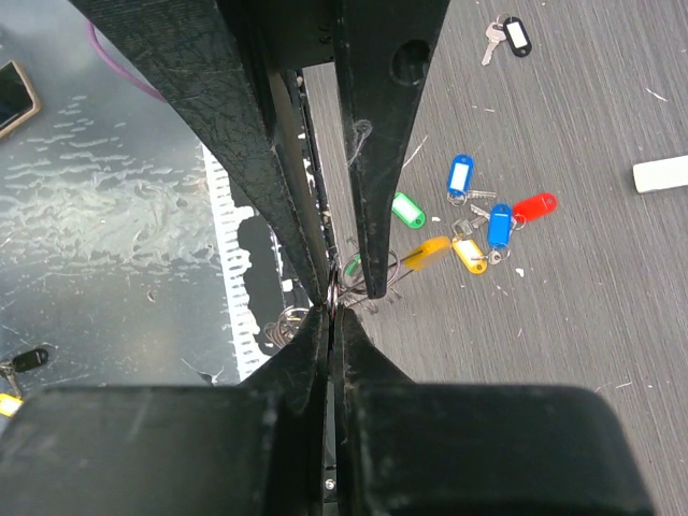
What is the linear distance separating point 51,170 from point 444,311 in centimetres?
52.0

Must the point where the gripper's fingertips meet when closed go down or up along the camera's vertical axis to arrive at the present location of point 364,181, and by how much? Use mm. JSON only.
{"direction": "up", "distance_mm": 38}

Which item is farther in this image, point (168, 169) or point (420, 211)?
point (168, 169)

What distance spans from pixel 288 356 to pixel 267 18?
0.079 meters

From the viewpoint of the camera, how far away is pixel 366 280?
0.443ft

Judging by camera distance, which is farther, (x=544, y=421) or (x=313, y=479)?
(x=313, y=479)

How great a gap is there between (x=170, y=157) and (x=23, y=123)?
0.708ft

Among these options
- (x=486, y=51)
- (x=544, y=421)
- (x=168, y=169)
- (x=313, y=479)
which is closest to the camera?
(x=544, y=421)

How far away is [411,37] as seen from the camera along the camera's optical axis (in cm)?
7.6

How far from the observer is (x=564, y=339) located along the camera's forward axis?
44.0 centimetres

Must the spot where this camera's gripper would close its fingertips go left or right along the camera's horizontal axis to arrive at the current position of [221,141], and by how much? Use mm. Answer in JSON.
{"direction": "left", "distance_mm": 23}

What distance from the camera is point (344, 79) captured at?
0.272ft

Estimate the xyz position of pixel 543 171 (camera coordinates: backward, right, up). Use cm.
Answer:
(-45.8, 22.4, 10.0)

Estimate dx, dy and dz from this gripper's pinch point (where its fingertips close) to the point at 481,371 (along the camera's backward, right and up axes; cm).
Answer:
(-29.9, 15.4, -9.8)

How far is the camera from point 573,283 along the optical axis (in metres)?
0.444

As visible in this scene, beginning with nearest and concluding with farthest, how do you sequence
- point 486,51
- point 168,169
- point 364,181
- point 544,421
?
point 544,421 → point 364,181 → point 486,51 → point 168,169

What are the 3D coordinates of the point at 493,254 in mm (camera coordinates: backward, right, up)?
(-455, 168, 9)

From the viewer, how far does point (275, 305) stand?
1.585 ft

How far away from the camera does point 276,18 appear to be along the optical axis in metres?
0.100

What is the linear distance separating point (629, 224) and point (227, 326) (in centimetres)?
45.3

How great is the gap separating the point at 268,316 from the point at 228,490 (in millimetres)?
461

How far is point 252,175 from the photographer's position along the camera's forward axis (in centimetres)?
9.9

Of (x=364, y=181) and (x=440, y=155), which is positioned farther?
(x=440, y=155)

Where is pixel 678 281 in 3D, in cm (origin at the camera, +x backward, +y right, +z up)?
(-43.0, 35.1, -1.9)

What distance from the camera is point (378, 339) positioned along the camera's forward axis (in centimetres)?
46.6

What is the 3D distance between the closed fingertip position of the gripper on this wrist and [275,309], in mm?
342

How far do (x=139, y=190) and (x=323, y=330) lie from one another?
0.483 meters
